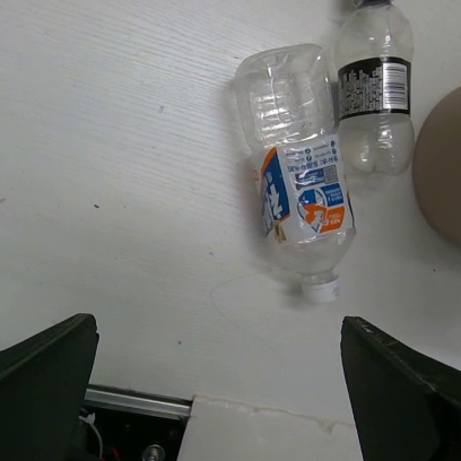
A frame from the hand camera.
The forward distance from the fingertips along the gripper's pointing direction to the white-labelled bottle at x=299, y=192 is 17 centimetres.
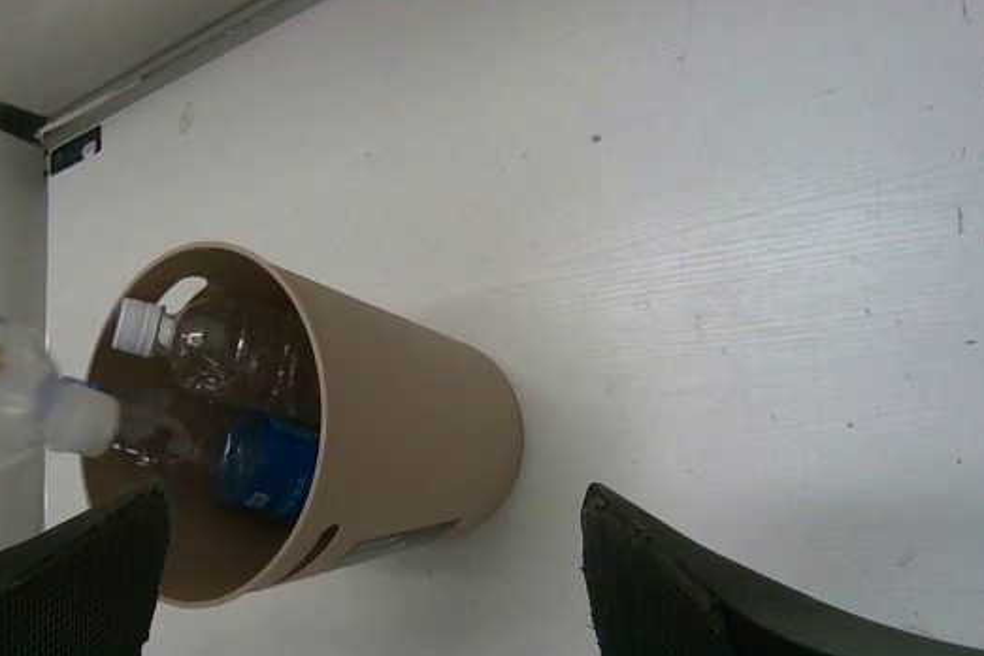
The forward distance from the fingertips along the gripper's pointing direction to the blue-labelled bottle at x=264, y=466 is 18 centimetres.
